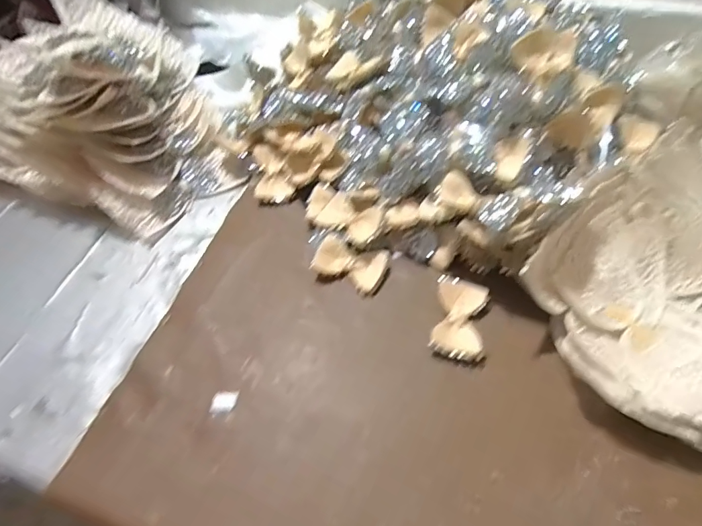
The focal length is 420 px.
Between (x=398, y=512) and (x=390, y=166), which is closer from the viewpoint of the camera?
(x=398, y=512)

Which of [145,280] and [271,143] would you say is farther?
[271,143]

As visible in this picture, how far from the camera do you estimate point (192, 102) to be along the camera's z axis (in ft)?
2.08

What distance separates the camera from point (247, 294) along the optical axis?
49.5 cm

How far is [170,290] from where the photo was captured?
51.1 centimetres

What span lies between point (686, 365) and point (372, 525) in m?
0.31

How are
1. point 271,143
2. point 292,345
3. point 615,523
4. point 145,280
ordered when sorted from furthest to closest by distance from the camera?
point 271,143 > point 145,280 > point 292,345 > point 615,523

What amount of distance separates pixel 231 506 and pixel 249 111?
1.713ft

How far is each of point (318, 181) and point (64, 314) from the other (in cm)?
34.3

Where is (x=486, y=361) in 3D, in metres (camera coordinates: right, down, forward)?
(0.139, 0.100, 0.431)

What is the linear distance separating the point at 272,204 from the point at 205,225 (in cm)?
9.2

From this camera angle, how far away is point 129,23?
2.012 ft

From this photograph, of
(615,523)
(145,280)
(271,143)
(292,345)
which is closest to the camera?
(615,523)

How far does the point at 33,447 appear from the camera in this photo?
16.25 inches

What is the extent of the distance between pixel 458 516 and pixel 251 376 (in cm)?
23.1

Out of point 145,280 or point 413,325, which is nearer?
point 413,325

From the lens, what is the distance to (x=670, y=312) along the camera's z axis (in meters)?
0.41

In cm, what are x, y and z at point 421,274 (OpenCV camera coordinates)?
(8.3, 1.4, 49.9)

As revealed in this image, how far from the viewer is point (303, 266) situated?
0.52 m

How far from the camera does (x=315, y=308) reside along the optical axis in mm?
489

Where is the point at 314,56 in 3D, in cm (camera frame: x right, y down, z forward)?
(-5.4, -30.4, 62.1)

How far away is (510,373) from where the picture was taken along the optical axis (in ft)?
1.38

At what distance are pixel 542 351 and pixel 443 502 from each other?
17.8 centimetres
